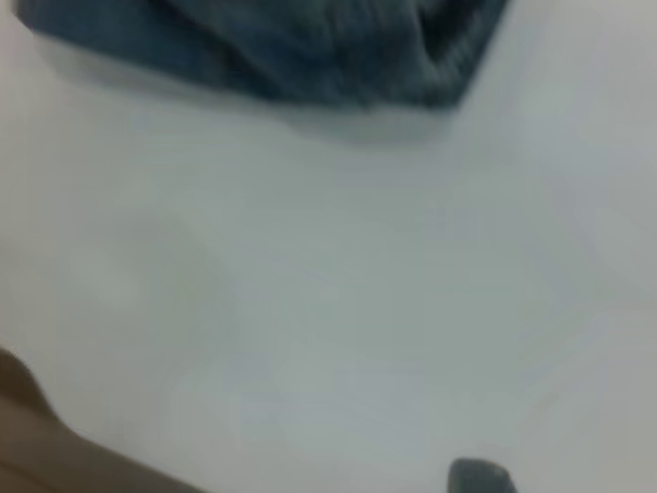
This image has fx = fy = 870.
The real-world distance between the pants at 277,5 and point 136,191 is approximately one hundred twenty-one millimetres.
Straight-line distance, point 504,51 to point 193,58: one hundred sixty-seven millimetres.
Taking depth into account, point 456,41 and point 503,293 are one hundred twenty-seven millimetres apart.
